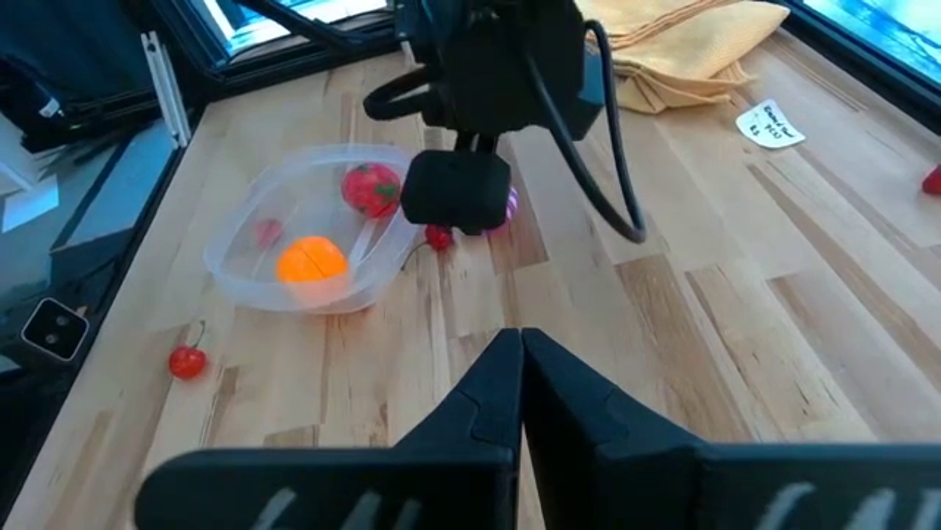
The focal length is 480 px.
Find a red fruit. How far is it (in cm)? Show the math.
Position in the image: (371, 186)
Endpoints: (371, 164), (371, 217)
Size in pixels = 217 - 164 = 53 px
Physical size ~ 4.7 cm
Distance = focal length * physical size / size in pixels = 480 * 4.7 / 53 = 42.6 cm
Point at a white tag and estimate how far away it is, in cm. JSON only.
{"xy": [762, 124], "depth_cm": 42.6}
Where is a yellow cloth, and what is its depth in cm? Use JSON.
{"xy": [681, 41], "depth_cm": 51.8}
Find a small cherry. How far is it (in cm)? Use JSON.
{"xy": [187, 358], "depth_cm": 36.2}
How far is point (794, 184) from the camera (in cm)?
37.6
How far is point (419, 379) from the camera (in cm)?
32.8
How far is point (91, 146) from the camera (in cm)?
67.5
